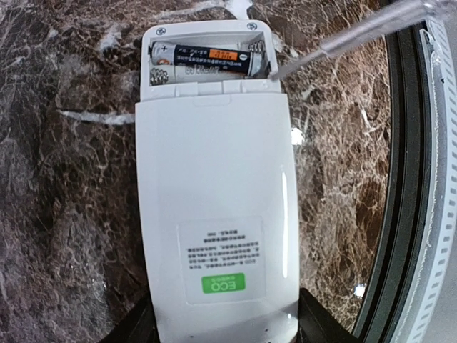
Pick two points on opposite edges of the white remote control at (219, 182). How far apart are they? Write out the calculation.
Physical span: about 5.3 cm
Edge pixels: (138, 187), (296, 179)
Span in pixels = sqrt((296 - 138)^2 + (187 - 179)^2) = 158 px
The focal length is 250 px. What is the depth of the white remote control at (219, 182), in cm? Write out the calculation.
Depth = focal length * physical span / span in pixels = 250 * 5.3 / 158 = 8.4 cm
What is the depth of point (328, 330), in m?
0.061
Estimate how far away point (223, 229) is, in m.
0.079
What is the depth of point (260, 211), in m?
0.080
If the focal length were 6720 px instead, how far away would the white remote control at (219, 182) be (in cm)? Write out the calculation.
Depth = focal length * physical span / span in pixels = 6720 * 5.3 / 158 = 225.4 cm
